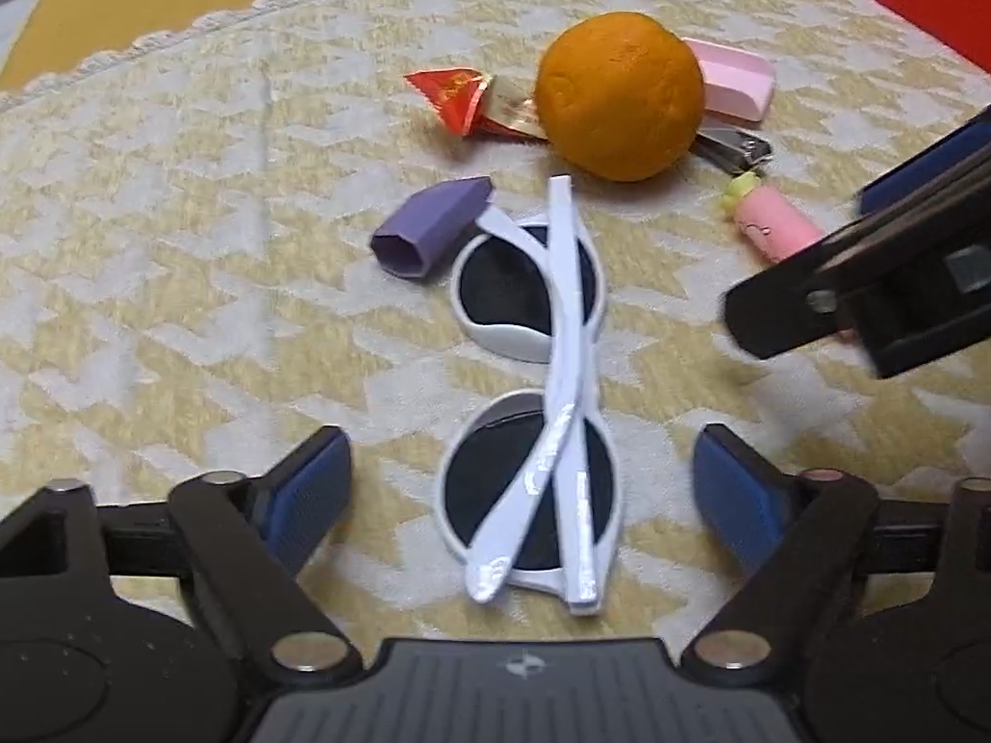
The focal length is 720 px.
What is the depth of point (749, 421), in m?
0.17
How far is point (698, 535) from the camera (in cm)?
14.9
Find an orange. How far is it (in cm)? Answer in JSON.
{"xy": [617, 88], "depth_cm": 20.2}
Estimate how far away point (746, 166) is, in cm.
22.7
